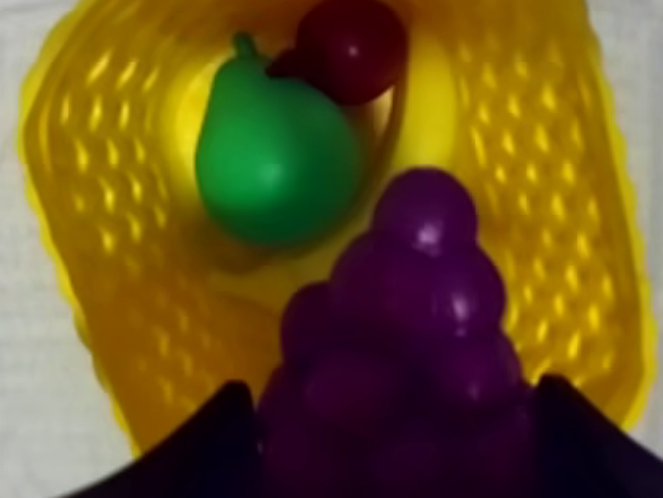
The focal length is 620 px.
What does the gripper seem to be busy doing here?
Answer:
Moving toy grapes at a basket
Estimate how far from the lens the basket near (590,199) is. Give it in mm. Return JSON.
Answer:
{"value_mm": 208}
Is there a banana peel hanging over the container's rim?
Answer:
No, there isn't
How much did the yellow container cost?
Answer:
Can't tell from the photo
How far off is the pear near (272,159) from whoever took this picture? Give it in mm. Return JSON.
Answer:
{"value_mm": 215}
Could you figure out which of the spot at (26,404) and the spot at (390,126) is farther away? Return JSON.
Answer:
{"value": "spot at (26,404)"}
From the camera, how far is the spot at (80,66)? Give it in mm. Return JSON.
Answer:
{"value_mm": 175}
